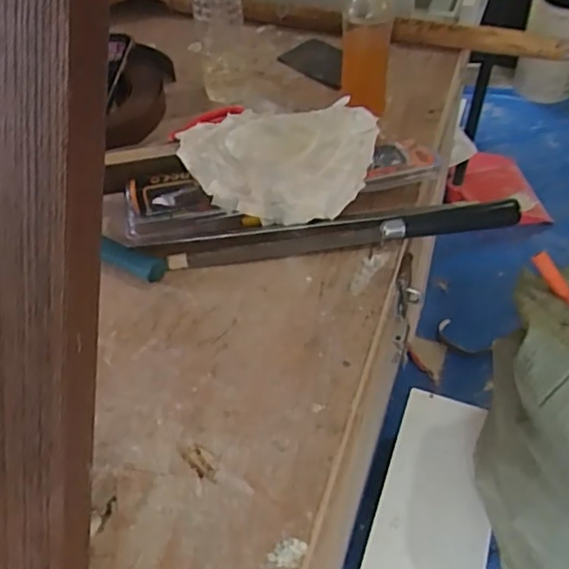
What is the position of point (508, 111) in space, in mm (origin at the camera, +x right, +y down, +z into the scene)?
(721, -556, 1941)

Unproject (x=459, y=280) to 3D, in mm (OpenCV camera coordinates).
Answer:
(428, -10, 1472)

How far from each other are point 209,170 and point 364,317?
200 mm

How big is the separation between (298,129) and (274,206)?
0.078 m

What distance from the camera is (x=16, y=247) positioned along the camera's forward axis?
23.1cm

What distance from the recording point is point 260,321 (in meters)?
0.511

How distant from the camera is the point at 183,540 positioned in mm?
394

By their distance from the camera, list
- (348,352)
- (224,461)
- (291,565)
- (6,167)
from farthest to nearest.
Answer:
(348,352), (224,461), (291,565), (6,167)

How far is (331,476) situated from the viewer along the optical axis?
0.421m

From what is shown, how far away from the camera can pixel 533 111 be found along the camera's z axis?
6.353 ft

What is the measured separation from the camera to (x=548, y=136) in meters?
1.862

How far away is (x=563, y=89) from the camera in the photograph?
195.7 cm

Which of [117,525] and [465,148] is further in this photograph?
[465,148]

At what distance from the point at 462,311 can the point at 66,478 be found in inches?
48.68

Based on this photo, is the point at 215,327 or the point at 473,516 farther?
the point at 473,516

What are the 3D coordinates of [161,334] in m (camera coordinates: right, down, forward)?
(-0.104, 0.042, 0.508)

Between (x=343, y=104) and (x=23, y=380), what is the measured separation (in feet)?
1.491

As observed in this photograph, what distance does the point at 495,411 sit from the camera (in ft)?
2.860

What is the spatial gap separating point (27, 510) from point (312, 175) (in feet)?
1.287

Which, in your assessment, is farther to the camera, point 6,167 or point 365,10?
point 365,10

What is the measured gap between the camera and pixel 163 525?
0.401 m

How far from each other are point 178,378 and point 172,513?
0.356 feet

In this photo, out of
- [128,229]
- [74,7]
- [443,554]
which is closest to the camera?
[74,7]
